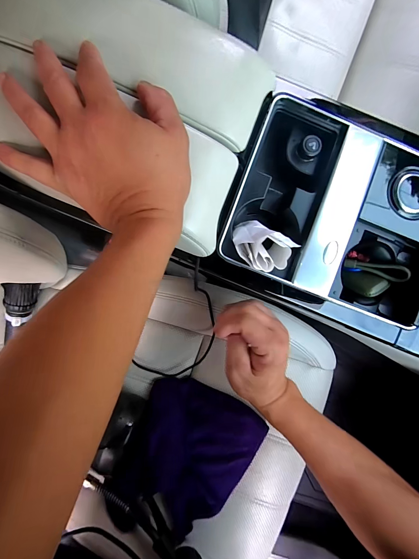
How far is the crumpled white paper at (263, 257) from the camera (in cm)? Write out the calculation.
Edges: (232, 231), (287, 264)
True span ≈ 8.0 cm
Span in pixels = sqrt((287 - 232)^2 + (264 - 231)^2) = 64 px
Focal length ≈ 270 px
Depth = focal length * true span / span in pixels = 270 * 8.0 / 64 = 33.8 cm
